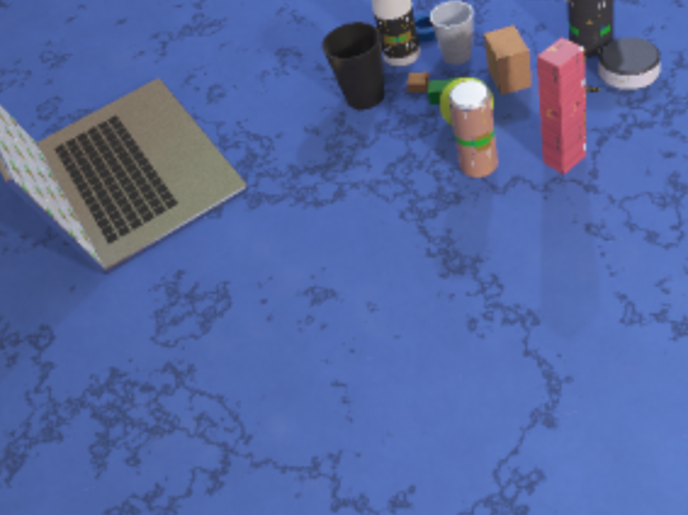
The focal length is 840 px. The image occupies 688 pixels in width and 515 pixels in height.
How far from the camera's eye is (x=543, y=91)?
3.347ft

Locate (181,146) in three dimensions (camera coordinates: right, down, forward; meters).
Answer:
(-0.251, -0.171, 1.289)

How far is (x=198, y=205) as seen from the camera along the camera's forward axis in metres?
1.20

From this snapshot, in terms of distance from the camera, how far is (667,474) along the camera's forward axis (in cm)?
84.8

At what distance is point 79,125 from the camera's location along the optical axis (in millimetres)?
1377

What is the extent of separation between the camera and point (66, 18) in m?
1.62

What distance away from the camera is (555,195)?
1.09 meters

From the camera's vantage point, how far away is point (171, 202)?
121.4cm

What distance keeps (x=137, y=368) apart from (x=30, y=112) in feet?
2.02

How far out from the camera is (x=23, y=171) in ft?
3.59

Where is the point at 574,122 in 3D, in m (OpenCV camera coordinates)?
(0.296, -0.172, 1.054)

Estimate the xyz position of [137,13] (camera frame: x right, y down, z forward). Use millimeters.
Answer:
(-399, -470, 1580)

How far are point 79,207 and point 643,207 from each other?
0.80 m

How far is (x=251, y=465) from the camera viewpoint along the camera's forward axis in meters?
0.95
